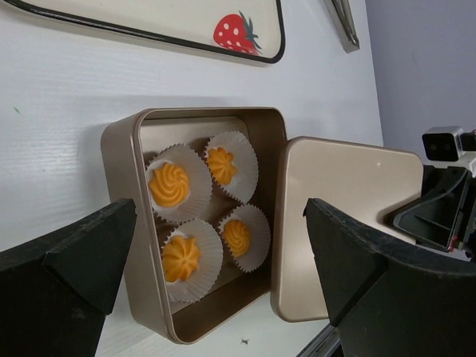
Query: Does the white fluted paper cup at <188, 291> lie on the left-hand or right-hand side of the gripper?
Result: left
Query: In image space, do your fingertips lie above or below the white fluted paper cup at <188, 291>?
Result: Above.
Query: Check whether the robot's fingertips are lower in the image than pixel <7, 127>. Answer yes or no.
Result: Yes.
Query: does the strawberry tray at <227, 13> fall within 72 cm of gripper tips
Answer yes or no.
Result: Yes.
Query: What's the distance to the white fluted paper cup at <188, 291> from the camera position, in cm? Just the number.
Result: 28.4
